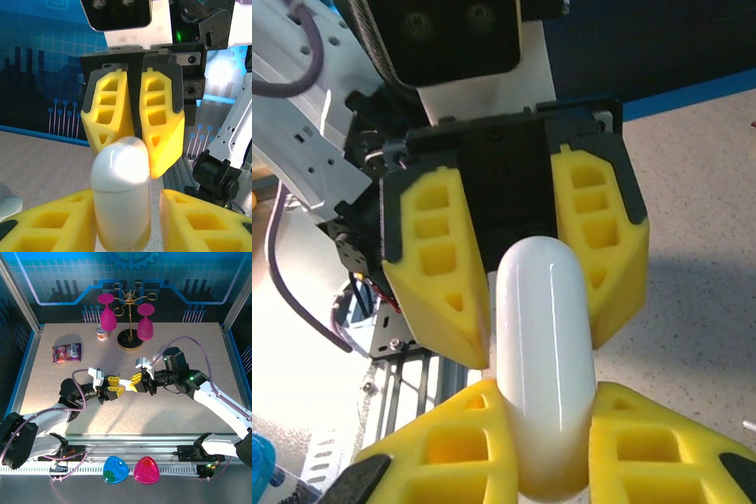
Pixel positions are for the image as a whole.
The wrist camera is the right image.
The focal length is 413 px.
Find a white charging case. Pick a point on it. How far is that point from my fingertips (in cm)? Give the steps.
Where the fingertips would meet: pixel (553, 409), depth ~ 9.3 cm
White charging case: pixel (541, 346), depth ~ 8.3 cm
Ahead = object depth - fingertip depth = 8.3 - 9.3 = -1.0 cm
Right of the fingertips ~ -0.3 cm
Down from the fingertips ~ -1.6 cm
Total distance = sqrt(ahead**2 + right**2 + down**2) = sqrt((-1.0)**2 + (-0.3)**2 + (-1.6)**2) = 1.9 cm
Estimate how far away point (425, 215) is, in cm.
12.7
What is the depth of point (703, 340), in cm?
37.5
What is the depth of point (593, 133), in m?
0.143
